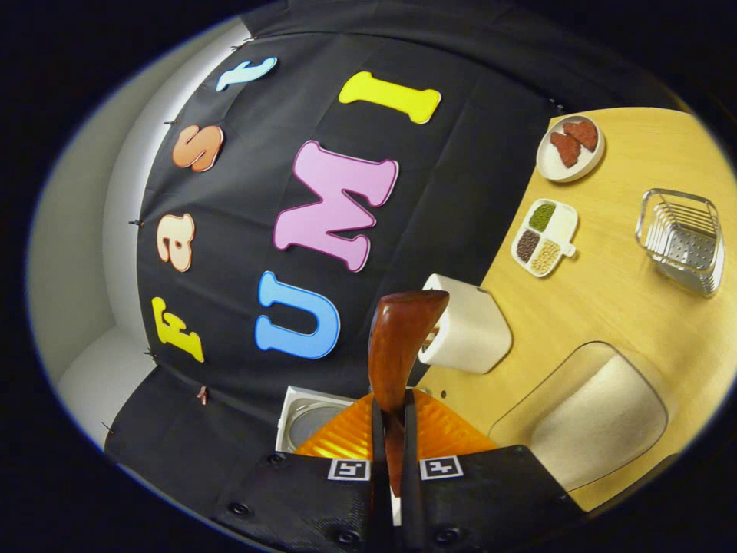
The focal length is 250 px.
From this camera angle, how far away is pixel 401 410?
0.346ft

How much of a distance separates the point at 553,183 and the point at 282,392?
3.656 feet

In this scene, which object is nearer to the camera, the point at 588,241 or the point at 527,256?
the point at 588,241

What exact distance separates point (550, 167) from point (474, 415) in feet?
2.122

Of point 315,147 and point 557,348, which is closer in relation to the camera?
point 557,348

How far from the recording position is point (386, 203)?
63.0 cm

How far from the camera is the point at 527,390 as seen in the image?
1.028ft

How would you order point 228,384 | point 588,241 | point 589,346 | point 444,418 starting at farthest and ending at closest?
point 228,384
point 588,241
point 589,346
point 444,418

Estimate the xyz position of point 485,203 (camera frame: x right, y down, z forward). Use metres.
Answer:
(0.320, -0.232, 0.596)

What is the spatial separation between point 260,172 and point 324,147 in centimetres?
21.0

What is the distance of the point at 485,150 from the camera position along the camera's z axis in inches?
21.20

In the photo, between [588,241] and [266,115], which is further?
[266,115]

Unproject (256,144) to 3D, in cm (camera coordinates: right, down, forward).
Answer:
(-35.6, -45.9, 58.8)

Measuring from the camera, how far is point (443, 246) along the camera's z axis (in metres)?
0.656

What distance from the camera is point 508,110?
18.71 inches

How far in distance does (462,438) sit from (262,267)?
2.505 feet

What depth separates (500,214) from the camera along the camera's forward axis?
60.2cm

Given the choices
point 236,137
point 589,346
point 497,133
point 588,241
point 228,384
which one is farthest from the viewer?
point 228,384

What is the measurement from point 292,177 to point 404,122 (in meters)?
0.353

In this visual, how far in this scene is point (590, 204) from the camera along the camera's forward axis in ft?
0.900

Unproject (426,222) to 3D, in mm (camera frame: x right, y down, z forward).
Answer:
(155, -168, 637)

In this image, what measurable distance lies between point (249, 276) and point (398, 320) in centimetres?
76.6

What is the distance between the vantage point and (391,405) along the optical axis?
0.343 feet
